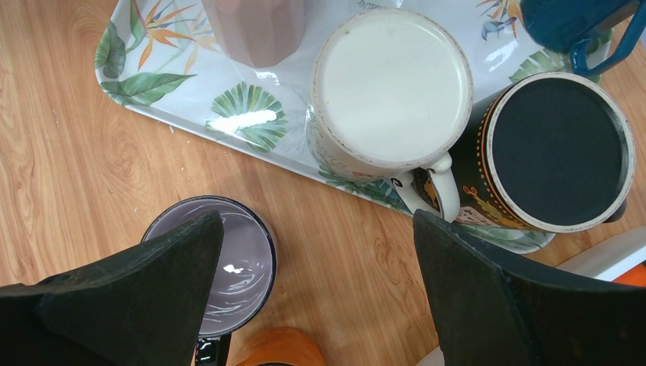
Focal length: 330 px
[request] Would nudging the camera leftward bring the handle at [628, 41] closer to the middle of the view?
1: no 2: yes
[reply] 1
[request] To move the leaf-print tray at [167, 74] toward the middle of the image, do I slide it right or left?
1: left 2: right
[reply] 2
[request] If I poke the handle at [628, 41] on its right side, will it slide toward the centre of the photo?
1: no 2: yes
[reply] 2
[request] When laying out callouts, which side of the dark teal mug at [564, 23], right or left, is nearer the gripper?
1: left 2: right
[reply] 1
